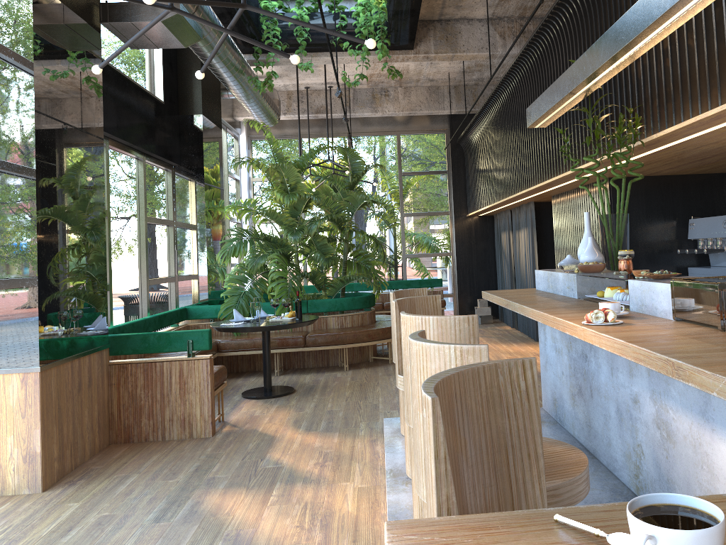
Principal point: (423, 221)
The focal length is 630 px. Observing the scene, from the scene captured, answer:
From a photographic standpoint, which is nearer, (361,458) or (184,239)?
(361,458)

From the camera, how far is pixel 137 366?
4.97 metres

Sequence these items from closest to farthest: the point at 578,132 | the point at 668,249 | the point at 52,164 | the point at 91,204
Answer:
the point at 52,164 → the point at 91,204 → the point at 578,132 → the point at 668,249

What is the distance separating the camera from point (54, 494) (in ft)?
12.7

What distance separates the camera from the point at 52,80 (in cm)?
428

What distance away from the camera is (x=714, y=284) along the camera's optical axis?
7.44ft

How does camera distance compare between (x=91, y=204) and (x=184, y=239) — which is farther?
(x=184, y=239)

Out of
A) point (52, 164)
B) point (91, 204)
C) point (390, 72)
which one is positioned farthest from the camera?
point (390, 72)

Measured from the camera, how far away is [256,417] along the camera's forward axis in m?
5.54

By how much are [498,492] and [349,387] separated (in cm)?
536

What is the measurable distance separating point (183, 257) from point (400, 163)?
5.42 meters

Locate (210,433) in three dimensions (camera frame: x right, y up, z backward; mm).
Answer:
(-1679, -1678, -4991)

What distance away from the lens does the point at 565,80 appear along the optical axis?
392 centimetres

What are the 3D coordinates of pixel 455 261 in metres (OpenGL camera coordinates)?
(0.64, -0.77, -12.35)

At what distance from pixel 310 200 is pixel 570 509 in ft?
26.2

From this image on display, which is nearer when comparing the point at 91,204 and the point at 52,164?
the point at 52,164

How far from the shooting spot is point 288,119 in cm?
1178

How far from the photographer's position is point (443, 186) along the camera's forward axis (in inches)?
494

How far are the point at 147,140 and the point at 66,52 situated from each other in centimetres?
245

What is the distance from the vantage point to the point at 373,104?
11.6m

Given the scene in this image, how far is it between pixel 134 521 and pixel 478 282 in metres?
9.24

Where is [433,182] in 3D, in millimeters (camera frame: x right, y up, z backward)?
(208, 797, -12528)

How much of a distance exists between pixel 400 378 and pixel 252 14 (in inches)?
202
